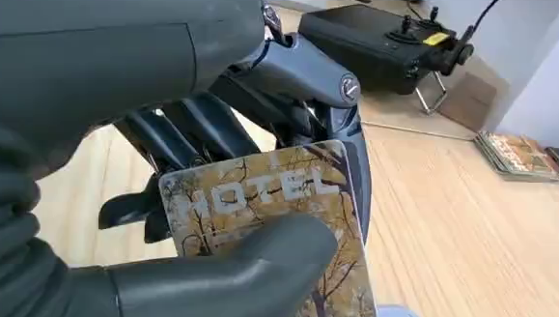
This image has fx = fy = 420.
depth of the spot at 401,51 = 38.1 cm
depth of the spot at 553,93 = 39.5 cm
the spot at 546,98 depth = 39.8 cm
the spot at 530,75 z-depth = 38.3 cm
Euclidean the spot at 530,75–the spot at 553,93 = 3.8 cm
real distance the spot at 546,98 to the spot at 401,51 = 16.5 cm
